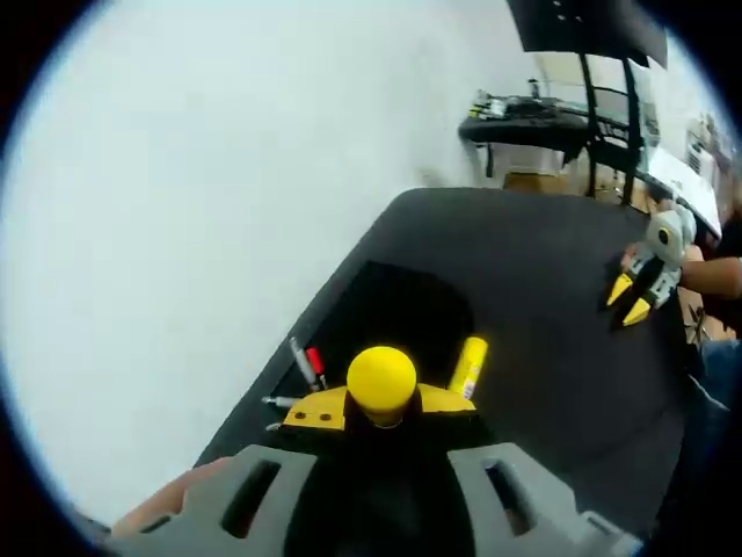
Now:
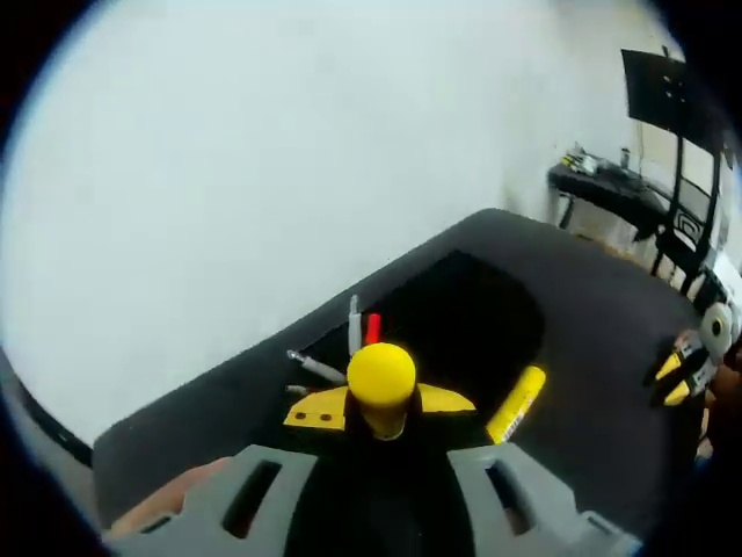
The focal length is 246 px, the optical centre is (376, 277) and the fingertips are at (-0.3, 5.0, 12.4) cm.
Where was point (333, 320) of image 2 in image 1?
[288, 362]
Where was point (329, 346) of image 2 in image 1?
[291, 379]
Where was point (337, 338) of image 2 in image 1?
[295, 371]
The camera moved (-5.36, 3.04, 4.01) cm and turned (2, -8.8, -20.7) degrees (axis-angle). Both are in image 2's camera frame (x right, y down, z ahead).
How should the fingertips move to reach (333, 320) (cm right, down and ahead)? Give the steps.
In image 1: (288, 362)
Lens distortion: too large to triangulate
Estimated depth ~ 36.7 cm
Right of the camera ~ -6.6 cm
Down from the camera ~ 6.5 cm
Offset = (right, down, depth) - fingertips = (-6.6, 6.5, 36.7) - (-0.3, 5.0, 12.4) = (-6.3, 1.5, 24.3) cm
Between the fingers? no
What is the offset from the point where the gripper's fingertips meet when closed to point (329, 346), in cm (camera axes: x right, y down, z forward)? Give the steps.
In image 1: (291, 379)
Lens distortion: too large to triangulate
Estimated depth ~ 21.0 cm
Right of the camera ~ -4.2 cm
Down from the camera ~ 6.1 cm
Offset = (right, down, depth) - fingertips = (-4.2, 6.1, 21.0) - (-0.3, 5.0, 12.4) = (-3.9, 1.1, 8.6) cm
Between the fingers? no
